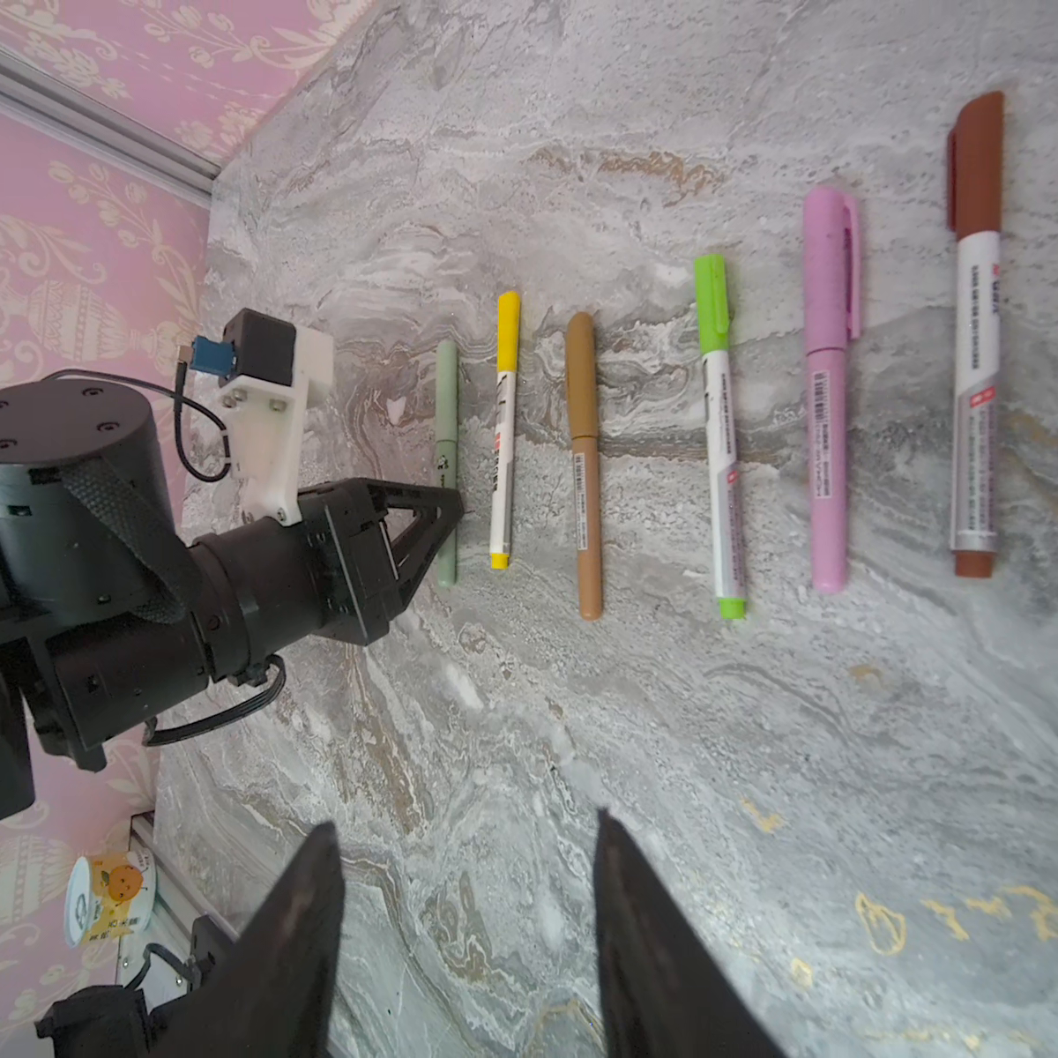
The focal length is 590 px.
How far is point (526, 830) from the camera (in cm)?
29.5
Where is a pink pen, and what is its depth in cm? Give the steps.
Location: (830, 207)
Opposite edges: (831, 188), (831, 592)
Apparent size = 592 - 188 = 404 px
Actual size ≈ 13.6 cm
Distance from the camera = focal length · actual size / apparent size = 590 · 13.6 / 404 = 19.9 cm
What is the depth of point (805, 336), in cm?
21.8
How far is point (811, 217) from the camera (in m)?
0.22
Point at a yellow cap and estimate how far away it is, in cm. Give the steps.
Location: (512, 299)
Opposite edges: (508, 370), (509, 291)
Apparent size = √((509 - 508)² + (370 - 291)²) = 79 px
Actual size ≈ 4.1 cm
Distance from the camera = focal length · actual size / apparent size = 590 · 4.1 / 79 = 30.6 cm
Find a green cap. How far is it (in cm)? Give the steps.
Location: (712, 270)
Opposite edges: (709, 255), (717, 350)
Apparent size = √((717 - 709)² + (350 - 255)²) = 95 px
Actual size ≈ 3.8 cm
Distance from the camera = focal length · actual size / apparent size = 590 · 3.8 / 95 = 23.6 cm
